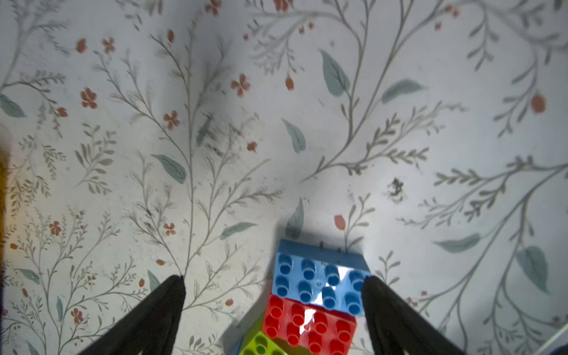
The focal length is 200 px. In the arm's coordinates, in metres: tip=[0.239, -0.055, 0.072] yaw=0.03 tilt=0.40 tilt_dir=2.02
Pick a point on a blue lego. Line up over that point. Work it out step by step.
Blue lego: pixel (320, 276)
Going straight down, the gripper lands at: (290, 234)
Gap right in the picture ~ 0.023 m
Gap up in the picture ~ -0.021 m
Picture right, in the arm's axes = (cos(yaw), sin(yaw)) = (cos(0.03), sin(0.03)) = (1.000, 0.030)
Picture up, in the arm's axes = (-sin(yaw), cos(yaw)) = (-0.030, 1.000)
Move = gap right * picture right + gap up * picture up = 0.023 * (1.000, 0.030) + (-0.021) * (-0.030, 1.000) = (0.024, -0.020) m
New position = tip + move = (0.239, -0.055) + (0.024, -0.020) = (0.263, -0.075) m
Length of the move = sqrt(0.024**2 + (-0.020)**2) = 0.031 m
Lined up to begin with (within 0.02 m)? 0.031 >= 0.02, so no
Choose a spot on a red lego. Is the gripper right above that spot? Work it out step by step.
Red lego: pixel (320, 329)
Going straight down, the gripper lands at: (290, 234)
Gap right in the picture ~ 0.024 m
Gap up in the picture ~ -0.058 m
Picture right, in the arm's axes = (cos(yaw), sin(yaw)) = (cos(0.03), sin(0.03)) = (1.000, 0.030)
Picture up, in the arm's axes = (-sin(yaw), cos(yaw)) = (-0.030, 1.000)
Move = gap right * picture right + gap up * picture up = 0.024 * (1.000, 0.030) + (-0.058) * (-0.030, 1.000) = (0.026, -0.057) m
New position = tip + move = (0.239, -0.055) + (0.026, -0.057) = (0.265, -0.112) m
Length of the move = sqrt(0.026**2 + (-0.057)**2) = 0.063 m
Lined up (within 0.02 m)? 0.063 >= 0.02, so no
